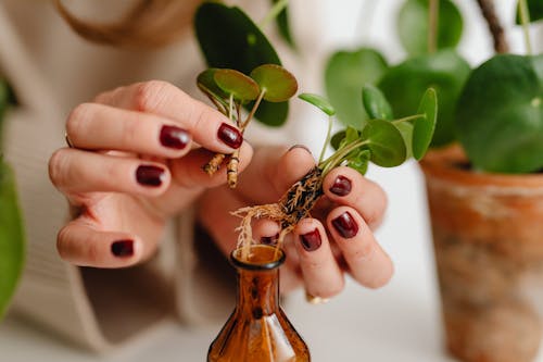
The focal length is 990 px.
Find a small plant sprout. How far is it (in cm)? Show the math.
Pixel: (348, 152)
Edges: (239, 235), (434, 94)
Span in the image = sqrt((434 - 239)^2 + (235 - 94)^2) = 241 px
Physical span ≈ 10.4 cm
Depth = focal length * physical span / span in the image = 990 * 10.4 / 241 = 42.7 cm
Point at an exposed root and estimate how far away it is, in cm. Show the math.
Pixel: (281, 210)
Edges: (238, 240), (321, 182)
Span in the image = sqrt((321 - 238)^2 + (240 - 182)^2) = 101 px
Physical span ≈ 4.4 cm
Depth = focal length * physical span / span in the image = 990 * 4.4 / 101 = 43.1 cm
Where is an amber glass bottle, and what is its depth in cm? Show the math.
Pixel: (259, 315)
Edges: (257, 361), (259, 245)
Span in the image = sqrt((259 - 257)^2 + (361 - 245)^2) = 116 px
Physical span ≈ 4.8 cm
Depth = focal length * physical span / span in the image = 990 * 4.8 / 116 = 41.0 cm
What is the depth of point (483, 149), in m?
0.514
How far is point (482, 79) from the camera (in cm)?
49.0
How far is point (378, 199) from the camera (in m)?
0.454
